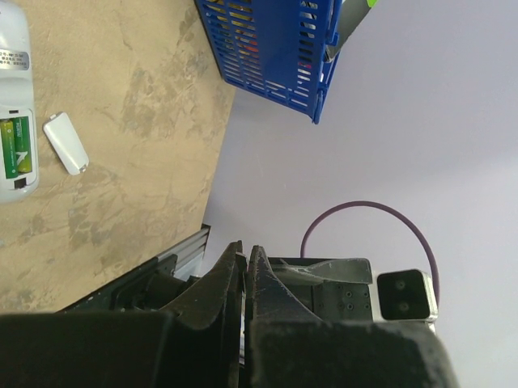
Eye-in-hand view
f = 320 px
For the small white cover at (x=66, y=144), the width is 2.5cm.
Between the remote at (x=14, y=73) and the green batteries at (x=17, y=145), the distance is 5.2cm.
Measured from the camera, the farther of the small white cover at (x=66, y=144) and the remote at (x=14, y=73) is the small white cover.
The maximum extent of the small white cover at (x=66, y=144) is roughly 6.1cm.
